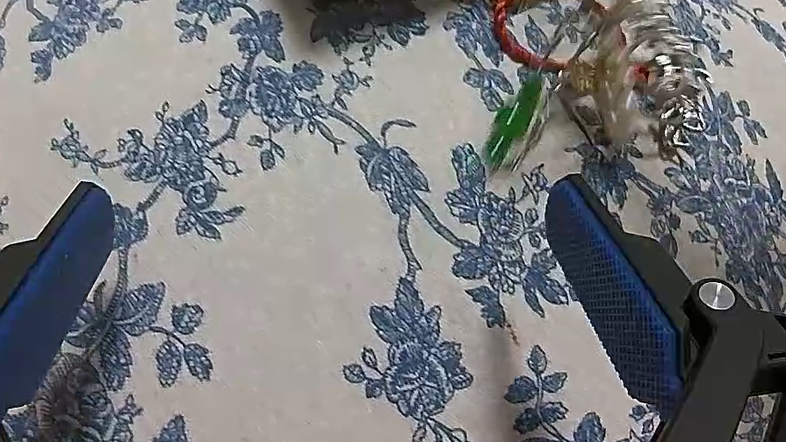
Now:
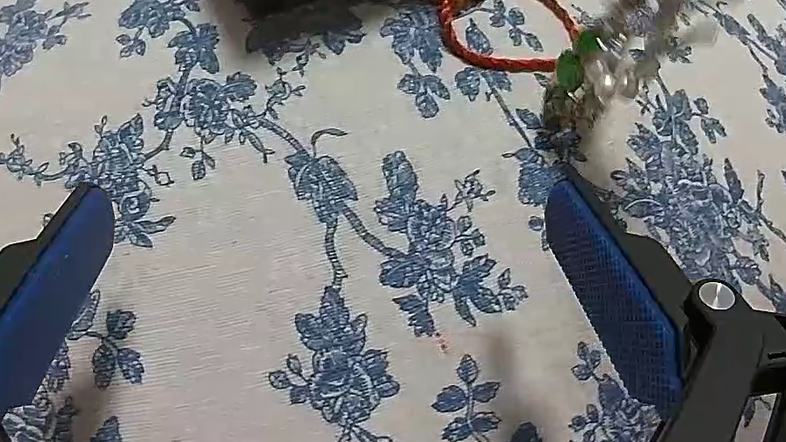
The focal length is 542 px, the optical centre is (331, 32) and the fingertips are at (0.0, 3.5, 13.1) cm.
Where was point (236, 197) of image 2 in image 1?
[307, 187]
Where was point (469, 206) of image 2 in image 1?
[535, 199]
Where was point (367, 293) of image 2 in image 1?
[440, 285]
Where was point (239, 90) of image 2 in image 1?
[306, 78]
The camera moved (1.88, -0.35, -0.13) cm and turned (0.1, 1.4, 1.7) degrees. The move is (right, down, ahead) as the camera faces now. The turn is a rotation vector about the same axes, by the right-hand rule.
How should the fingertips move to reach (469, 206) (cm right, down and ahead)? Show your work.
In image 1: (535, 199)
Lens distortion: too large to triangulate
Depth ≈ 15.7 cm
Right of the camera ≈ 4.2 cm
Down from the camera ≈ 5.4 cm
From the fingertips = (right, down, depth) - fingertips = (4.2, 5.4, 15.7) - (0.0, 3.5, 13.1) = (4.2, 1.9, 2.6) cm
Would closing now pinch that exact spot? no
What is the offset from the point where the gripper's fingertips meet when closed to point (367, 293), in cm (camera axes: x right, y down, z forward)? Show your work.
In image 1: (440, 285)
Lens distortion: too large to triangulate
Depth ≈ 13.6 cm
Right of the camera ≈ 1.0 cm
Down from the camera ≈ 7.2 cm
From the fingertips = (right, down, depth) - fingertips = (1.0, 7.2, 13.6) - (0.0, 3.5, 13.1) = (1.0, 3.7, 0.5) cm
Would closing now pinch that exact spot? no
